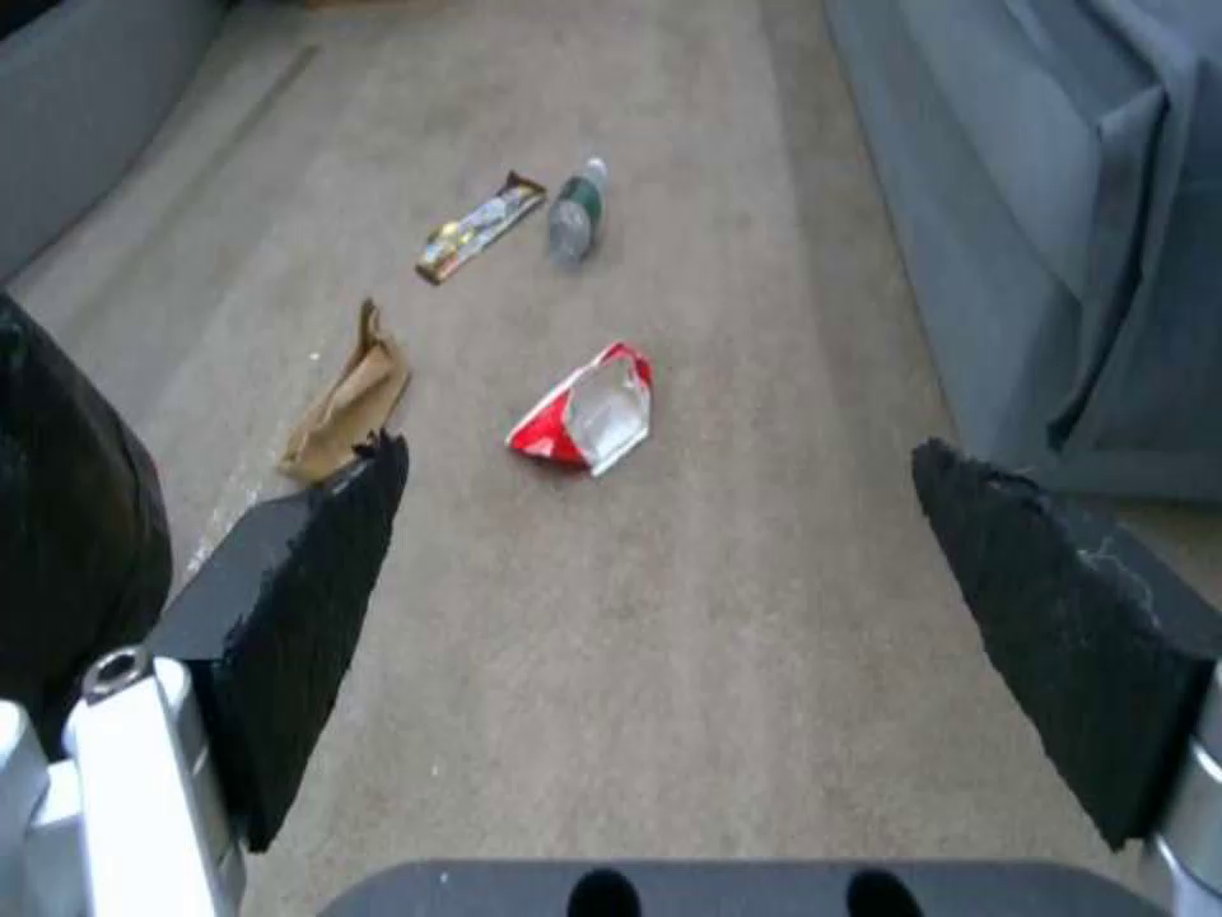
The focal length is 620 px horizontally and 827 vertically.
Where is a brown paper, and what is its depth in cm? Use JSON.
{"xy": [348, 395], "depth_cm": 63.4}
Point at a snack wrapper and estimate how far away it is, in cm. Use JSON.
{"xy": [480, 229], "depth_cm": 87.5}
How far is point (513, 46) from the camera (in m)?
1.270
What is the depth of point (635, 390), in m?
0.635
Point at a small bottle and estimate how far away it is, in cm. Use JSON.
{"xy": [575, 209], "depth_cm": 78.2}
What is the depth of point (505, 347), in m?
0.734
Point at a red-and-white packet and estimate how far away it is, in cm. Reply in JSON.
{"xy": [587, 410], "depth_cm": 60.7}
